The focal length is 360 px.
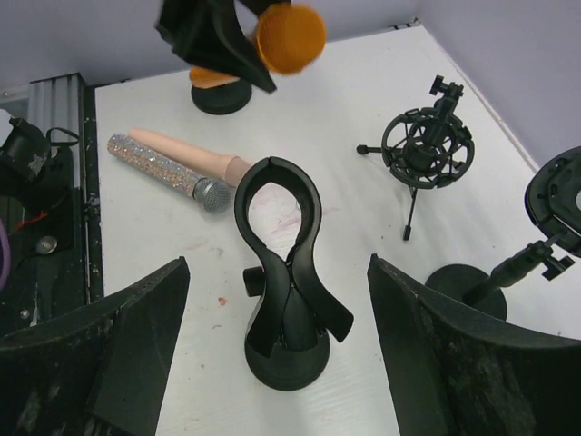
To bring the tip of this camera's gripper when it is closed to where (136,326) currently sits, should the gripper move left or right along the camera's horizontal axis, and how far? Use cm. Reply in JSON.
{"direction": "left", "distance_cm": 3.8}

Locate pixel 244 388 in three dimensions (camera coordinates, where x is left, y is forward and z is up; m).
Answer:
(0.060, 0.441, -0.209)

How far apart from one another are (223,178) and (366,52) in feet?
1.422

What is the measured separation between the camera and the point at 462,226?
0.547m

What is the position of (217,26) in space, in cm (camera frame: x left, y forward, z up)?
(4.7, 22.2, 12.1)

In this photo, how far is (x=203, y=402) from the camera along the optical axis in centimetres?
43.3

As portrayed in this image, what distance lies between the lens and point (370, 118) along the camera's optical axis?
65.1 centimetres

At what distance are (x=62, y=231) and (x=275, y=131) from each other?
37.9 cm

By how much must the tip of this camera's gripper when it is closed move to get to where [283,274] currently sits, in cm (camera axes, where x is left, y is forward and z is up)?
(-0.2, 2.6, -0.7)

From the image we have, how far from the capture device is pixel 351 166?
1.971ft

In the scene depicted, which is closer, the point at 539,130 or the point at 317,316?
the point at 317,316

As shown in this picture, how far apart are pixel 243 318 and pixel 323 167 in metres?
0.277

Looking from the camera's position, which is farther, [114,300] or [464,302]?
[464,302]

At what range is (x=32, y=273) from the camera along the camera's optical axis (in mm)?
510

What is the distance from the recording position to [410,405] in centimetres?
9.8

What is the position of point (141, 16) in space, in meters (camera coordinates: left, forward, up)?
(0.282, 0.654, 0.377)

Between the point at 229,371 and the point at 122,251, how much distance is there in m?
0.240

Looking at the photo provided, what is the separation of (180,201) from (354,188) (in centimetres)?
28.1

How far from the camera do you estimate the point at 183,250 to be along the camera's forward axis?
52.9cm

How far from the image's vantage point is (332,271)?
1.683 feet

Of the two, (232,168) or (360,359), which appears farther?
(232,168)

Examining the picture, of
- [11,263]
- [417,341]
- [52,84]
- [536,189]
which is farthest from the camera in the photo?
[52,84]

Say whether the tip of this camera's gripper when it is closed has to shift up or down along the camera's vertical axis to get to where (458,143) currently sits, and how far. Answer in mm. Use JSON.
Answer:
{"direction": "up", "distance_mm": 101}

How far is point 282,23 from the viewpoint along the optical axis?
10.21 inches

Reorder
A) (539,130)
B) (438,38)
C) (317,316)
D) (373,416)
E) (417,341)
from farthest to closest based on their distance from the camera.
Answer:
(438,38)
(539,130)
(373,416)
(317,316)
(417,341)

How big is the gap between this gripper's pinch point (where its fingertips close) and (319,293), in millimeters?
36

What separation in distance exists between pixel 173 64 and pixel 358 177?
1.559 ft
